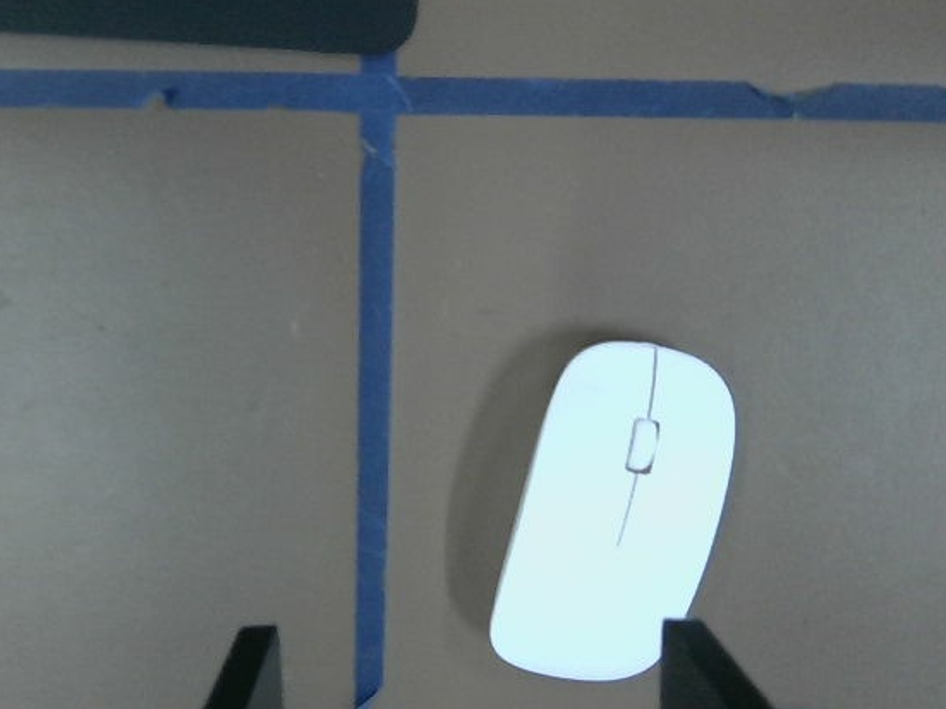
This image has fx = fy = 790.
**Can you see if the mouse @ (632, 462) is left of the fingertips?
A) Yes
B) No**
B

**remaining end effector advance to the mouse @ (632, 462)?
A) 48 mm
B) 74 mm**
B

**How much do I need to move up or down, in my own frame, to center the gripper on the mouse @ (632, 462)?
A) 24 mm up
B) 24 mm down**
A

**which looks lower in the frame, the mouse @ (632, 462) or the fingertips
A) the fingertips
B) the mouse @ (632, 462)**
A

